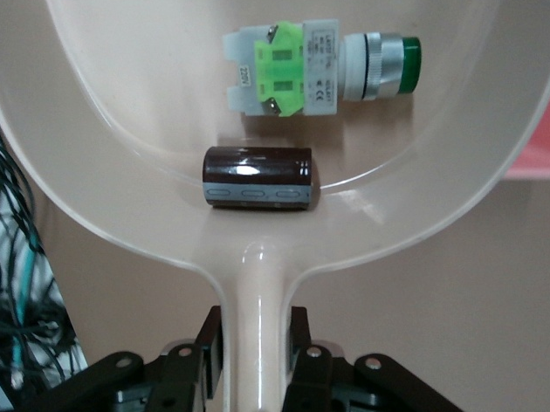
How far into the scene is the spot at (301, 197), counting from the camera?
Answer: The depth of the spot at (301, 197) is 6.3 inches.
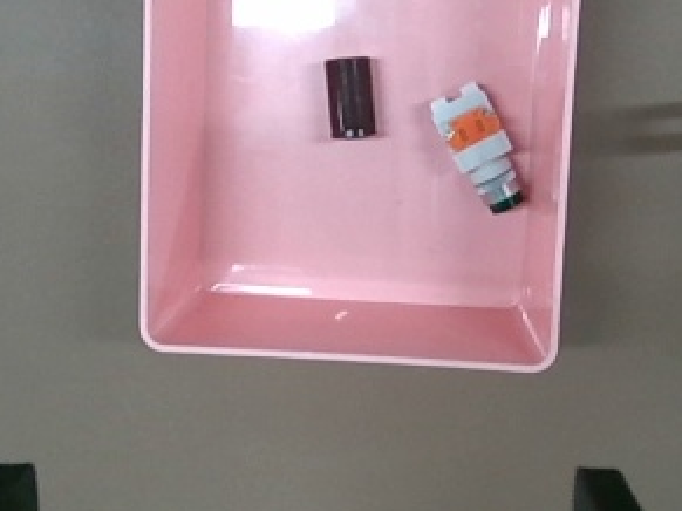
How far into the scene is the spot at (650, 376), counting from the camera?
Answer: The depth of the spot at (650, 376) is 24.4 inches.
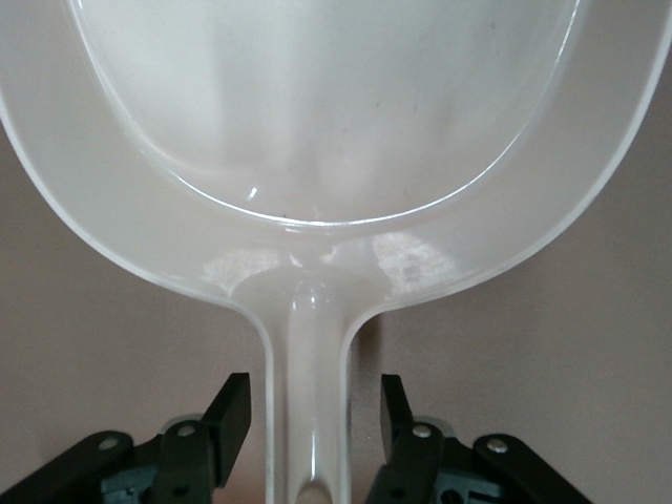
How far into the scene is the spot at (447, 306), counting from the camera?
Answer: The depth of the spot at (447, 306) is 8.0 inches.
